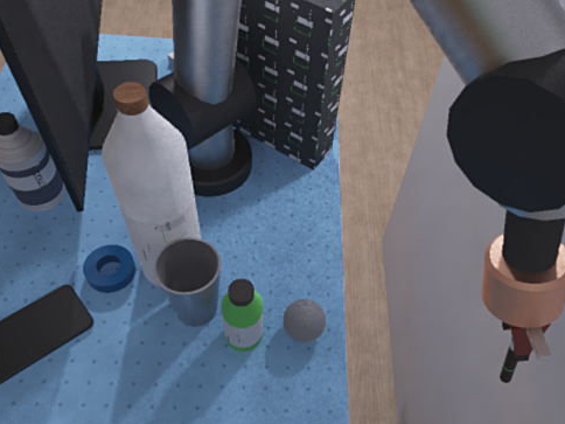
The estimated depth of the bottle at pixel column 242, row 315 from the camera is 24 in.
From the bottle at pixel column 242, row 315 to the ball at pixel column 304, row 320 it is 3 in.
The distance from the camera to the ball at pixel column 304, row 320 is 26 in.
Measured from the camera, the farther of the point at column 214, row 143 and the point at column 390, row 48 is the point at column 390, row 48.
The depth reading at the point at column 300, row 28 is 27 in.
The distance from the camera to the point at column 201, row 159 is 32 in.
